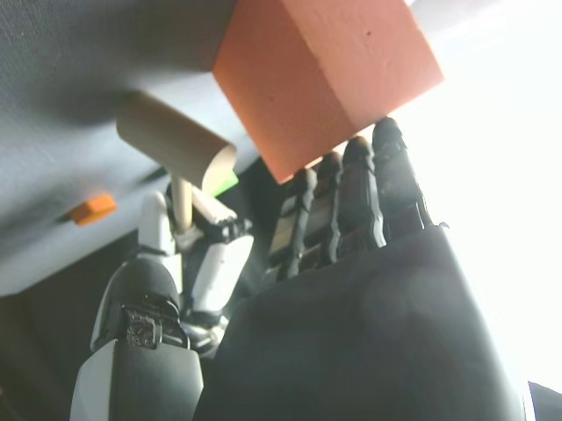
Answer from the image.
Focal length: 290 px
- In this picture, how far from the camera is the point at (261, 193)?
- I'd estimate 0.945 m.
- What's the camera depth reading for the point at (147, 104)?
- Somewhere near 0.203 m.
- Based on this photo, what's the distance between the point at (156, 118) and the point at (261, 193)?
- approx 0.746 m
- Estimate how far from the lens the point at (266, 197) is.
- That's 0.939 m.
